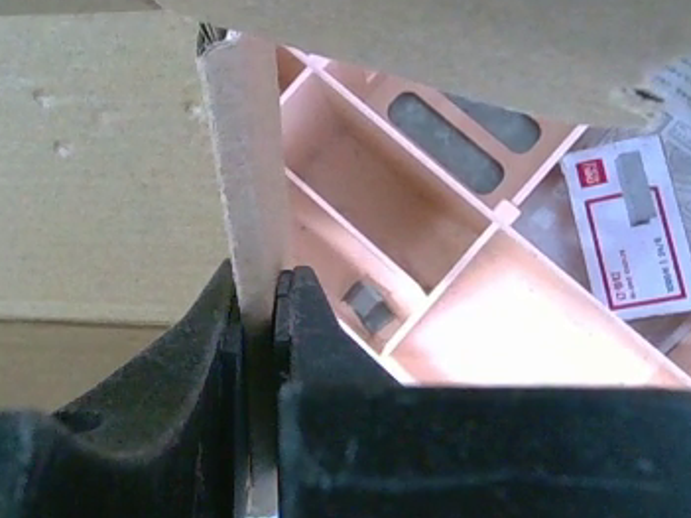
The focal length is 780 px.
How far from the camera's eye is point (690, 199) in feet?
1.016

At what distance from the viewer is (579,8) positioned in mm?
65

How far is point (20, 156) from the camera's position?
153mm

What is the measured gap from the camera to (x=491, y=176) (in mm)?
332

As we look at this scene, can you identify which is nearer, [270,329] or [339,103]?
[270,329]

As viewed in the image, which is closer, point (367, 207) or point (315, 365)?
point (315, 365)

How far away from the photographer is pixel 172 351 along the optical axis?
0.095 meters

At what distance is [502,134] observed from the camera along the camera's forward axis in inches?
13.15

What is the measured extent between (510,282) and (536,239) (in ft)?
0.075

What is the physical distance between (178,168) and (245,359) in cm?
5.7

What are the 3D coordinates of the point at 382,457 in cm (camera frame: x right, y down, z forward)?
(0.2, 0.9, 3.5)

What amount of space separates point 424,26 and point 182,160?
0.293 feet

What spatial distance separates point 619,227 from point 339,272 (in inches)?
4.36

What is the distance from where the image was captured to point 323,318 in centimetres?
11.2

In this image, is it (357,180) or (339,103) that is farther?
(357,180)

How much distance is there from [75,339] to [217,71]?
10.7cm

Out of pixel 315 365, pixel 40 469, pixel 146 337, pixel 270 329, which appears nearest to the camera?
pixel 40 469

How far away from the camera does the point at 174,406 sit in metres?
0.077

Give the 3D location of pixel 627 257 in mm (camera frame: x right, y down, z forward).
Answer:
(105, -1, 297)

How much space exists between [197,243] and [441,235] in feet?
0.575

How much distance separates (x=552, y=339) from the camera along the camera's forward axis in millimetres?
304

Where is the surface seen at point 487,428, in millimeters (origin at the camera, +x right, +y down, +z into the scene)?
(6, 8, 36)

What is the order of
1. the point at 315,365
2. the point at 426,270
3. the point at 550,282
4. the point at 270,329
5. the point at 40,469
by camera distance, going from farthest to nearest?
the point at 426,270
the point at 550,282
the point at 270,329
the point at 315,365
the point at 40,469
